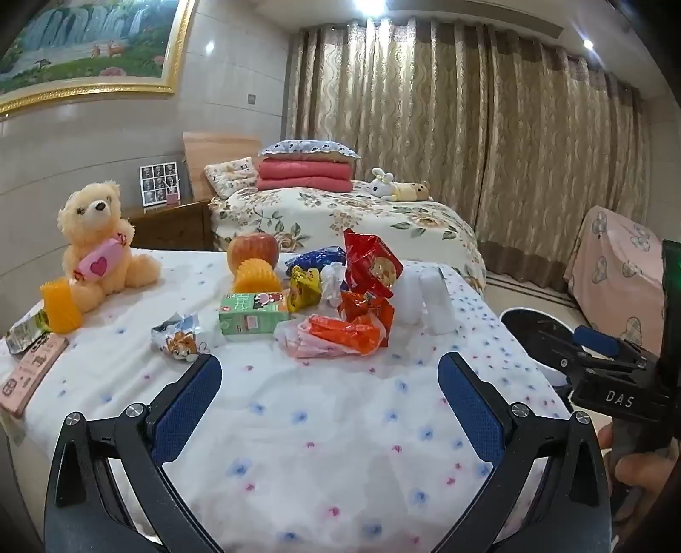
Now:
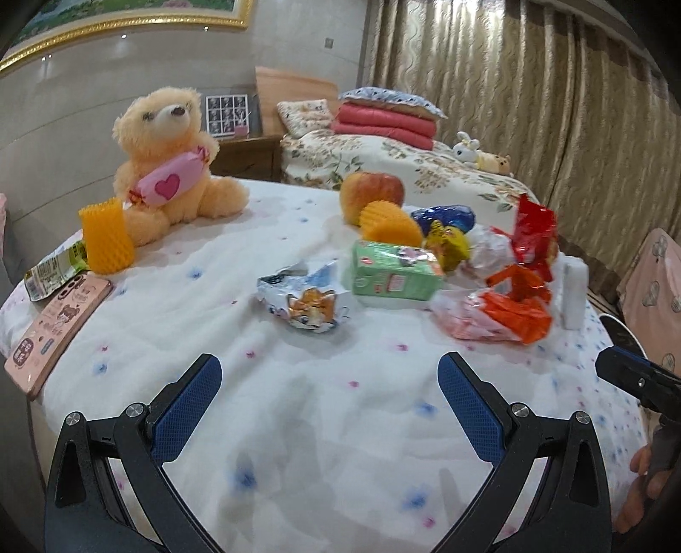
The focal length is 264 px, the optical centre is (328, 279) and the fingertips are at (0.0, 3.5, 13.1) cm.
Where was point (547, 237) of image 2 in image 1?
[361, 262]
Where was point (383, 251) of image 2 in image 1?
[242, 299]
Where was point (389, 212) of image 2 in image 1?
[250, 269]
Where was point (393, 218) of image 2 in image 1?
[251, 274]
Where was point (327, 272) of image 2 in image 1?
[190, 319]
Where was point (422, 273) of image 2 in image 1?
[268, 312]
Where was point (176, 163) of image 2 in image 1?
[103, 248]
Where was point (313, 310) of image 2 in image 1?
[180, 345]
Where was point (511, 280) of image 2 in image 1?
[344, 304]
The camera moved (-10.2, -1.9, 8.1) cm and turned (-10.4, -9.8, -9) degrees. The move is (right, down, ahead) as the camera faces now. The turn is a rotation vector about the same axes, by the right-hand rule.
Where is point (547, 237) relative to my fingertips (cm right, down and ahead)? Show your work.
Match in image 1: (361, 262)
Lens distortion: too large to triangulate
Estimated depth: about 17.6 cm
Right of the camera: about 20.2 cm
Down from the camera: about -3.9 cm
Offset = (right, down, depth) - fingertips = (20.2, -3.9, 17.6) - (0.0, 3.5, 13.1) = (20.2, -7.4, 4.5) cm
Would the fingertips close on that exact spot? no
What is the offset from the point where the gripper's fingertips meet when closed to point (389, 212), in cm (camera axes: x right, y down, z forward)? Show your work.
Match in image 1: (250, 269)
Lens distortion: small
Corrected for the turn = (250, 269) rotated by (10.4, 9.8, 9) degrees = (302, 213)
Parallax in x = 302 - 389 = -87 px
Pixels from centre = 302 - 328 = -26 px
Depth = (focal length * move right - pixels from centre * move ahead) / parallax = (264 * (-10.2) - (-26) * 8.1) / (-87) = (-2692.8 - (-210.6)) / (-87) = -2482.2 / (-87) = 28.5 cm
Right of the camera: about 6.9 cm
Down from the camera: about -7.6 cm
Offset = (right, down, depth) - fingertips = (6.9, -7.6, 28.5) - (0.0, 3.5, 13.1) = (6.9, -11.1, 15.4) cm
Would the fingertips close on that exact spot? no
